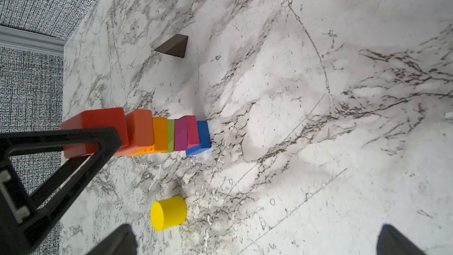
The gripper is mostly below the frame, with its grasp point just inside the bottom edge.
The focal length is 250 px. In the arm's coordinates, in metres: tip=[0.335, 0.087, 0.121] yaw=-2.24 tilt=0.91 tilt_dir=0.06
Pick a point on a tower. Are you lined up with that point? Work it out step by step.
Tower: at (162, 134)
Spot straight below the gripper: (354, 193)
Error right in the picture ≈ -0.143 m
Error up in the picture ≈ 0.040 m
Picture right, in the arm's axes = (cos(yaw), sin(yaw)) = (cos(-2.24), sin(-2.24)) = (-0.620, -0.784)
Picture up, in the arm's axes = (-sin(yaw), cos(yaw)) = (0.784, -0.620)
Move = error right * picture right + error up * picture up = -0.143 * (-0.620, -0.784) + 0.040 * (0.784, -0.620) = (0.120, 0.087) m
New position = tip + move = (0.335, 0.087) + (0.120, 0.087) = (0.455, 0.174) m
Length of the move = sqrt(0.120^2 + 0.087^2) = 0.148 m
Lined up (within 0.02 m)? 0.148 >= 0.02, so no
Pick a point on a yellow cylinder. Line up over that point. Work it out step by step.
Yellow cylinder: at (168, 213)
Spot straight below the gripper: (354, 193)
Error right in the picture ≈ -0.202 m
Error up in the picture ≈ -0.041 m
Picture right, in the arm's axes = (cos(yaw), sin(yaw)) = (cos(-2.24), sin(-2.24)) = (-0.620, -0.784)
Picture up, in the arm's axes = (-sin(yaw), cos(yaw)) = (0.784, -0.620)
Move = error right * picture right + error up * picture up = -0.202 * (-0.620, -0.784) + (-0.041) * (0.784, -0.620) = (0.093, 0.184) m
New position = tip + move = (0.335, 0.087) + (0.093, 0.184) = (0.428, 0.271) m
Length of the move = sqrt(0.093^2 + 0.184^2) = 0.206 m
Already lined up (within 0.02 m)? 0.206 >= 0.02, so no
